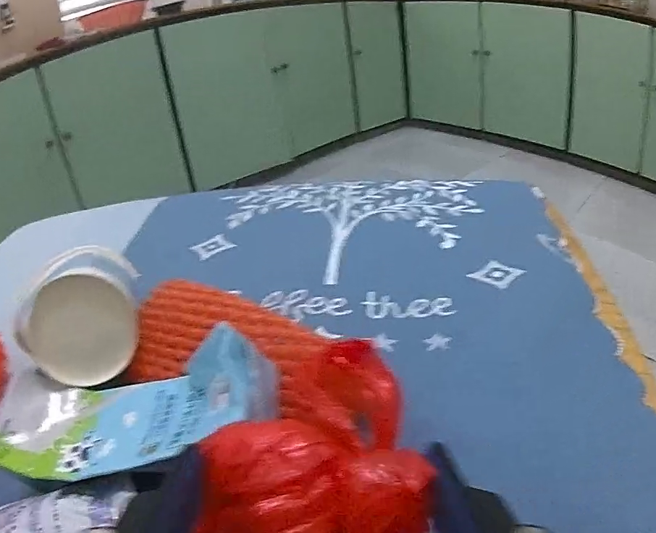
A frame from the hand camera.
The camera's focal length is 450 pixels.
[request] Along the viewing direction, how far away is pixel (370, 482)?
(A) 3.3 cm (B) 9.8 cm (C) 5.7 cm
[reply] (B)
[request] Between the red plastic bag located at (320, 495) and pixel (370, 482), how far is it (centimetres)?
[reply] 1.3 cm
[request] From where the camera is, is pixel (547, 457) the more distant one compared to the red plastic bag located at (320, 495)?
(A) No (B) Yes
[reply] (B)
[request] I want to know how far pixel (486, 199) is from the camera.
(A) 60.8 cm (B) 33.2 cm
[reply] (B)
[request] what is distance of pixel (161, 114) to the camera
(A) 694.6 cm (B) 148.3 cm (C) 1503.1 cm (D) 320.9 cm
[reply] (B)
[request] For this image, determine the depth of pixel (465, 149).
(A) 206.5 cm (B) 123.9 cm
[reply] (A)
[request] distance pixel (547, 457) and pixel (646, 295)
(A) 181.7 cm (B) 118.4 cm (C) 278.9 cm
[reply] (B)
